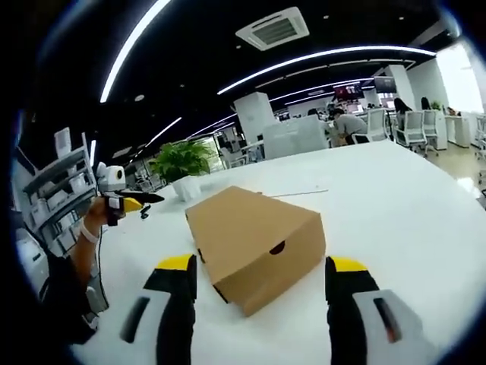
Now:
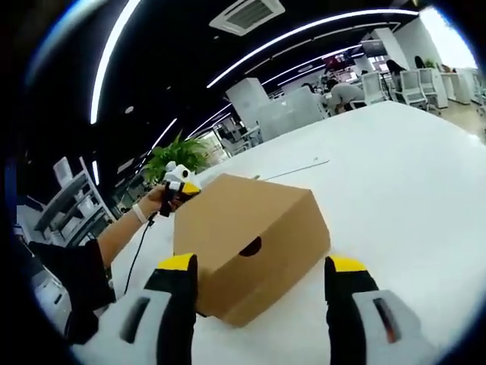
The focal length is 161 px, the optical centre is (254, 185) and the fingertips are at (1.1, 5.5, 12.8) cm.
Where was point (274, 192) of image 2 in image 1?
[285, 210]
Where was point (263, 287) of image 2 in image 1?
[268, 285]
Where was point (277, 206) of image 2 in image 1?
[288, 223]
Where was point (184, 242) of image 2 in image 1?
[202, 240]
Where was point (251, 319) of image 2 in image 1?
[256, 311]
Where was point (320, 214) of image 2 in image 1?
[323, 235]
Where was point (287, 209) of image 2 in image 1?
[298, 227]
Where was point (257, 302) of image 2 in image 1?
[262, 297]
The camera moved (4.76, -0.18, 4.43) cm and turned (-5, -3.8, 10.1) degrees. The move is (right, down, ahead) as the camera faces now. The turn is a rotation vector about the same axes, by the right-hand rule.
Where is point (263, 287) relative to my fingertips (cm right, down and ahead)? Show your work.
Same point in image 1: (268, 285)
Lens distortion: too large to triangulate
Depth by eye: about 13.3 cm
Right of the camera: about 0.8 cm
Down from the camera: about 9.8 cm
From the fingertips = (right, down, depth) - fingertips = (0.8, 9.8, 13.3) - (1.1, 5.5, 12.8) = (-0.3, 4.3, 0.5) cm
Would closing now pinch that exact spot? no
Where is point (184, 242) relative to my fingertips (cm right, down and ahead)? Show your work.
Same point in image 1: (202, 240)
Lens distortion: too large to triangulate
Depth by eye: about 17.8 cm
Right of the camera: about -8.9 cm
Down from the camera: about 7.1 cm
From the fingertips = (right, down, depth) - fingertips = (-8.9, 7.1, 17.8) - (1.1, 5.5, 12.8) = (-10.0, 1.6, 5.0) cm
Would closing now pinch that exact spot? no
